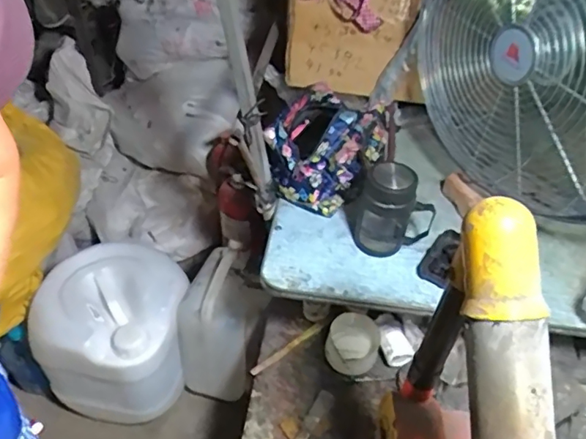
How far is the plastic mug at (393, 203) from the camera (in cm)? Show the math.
Edges: (388, 161), (388, 256)
Real size ≈ 14.7 cm
Apparent size = 256 − 161 = 95 px
Focal length ≈ 520 px
Distance = focal length × real size / apparent size = 520 × 14.7 / 95 = 80.5 cm
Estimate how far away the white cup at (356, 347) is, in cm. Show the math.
Edges: (351, 311), (351, 375)
Real size ≈ 11.0 cm
Apparent size = 375 − 311 = 64 px
Distance = focal length × real size / apparent size = 520 × 11.0 / 64 = 89.4 cm
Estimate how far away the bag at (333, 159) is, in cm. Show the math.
Edges: (383, 107), (300, 206)
Real size ≈ 22.6 cm
Apparent size = √((383 − 300)² + (206 − 107)²) = 129 px
Distance = focal length × real size / apparent size = 520 × 22.6 / 129 = 91.1 cm
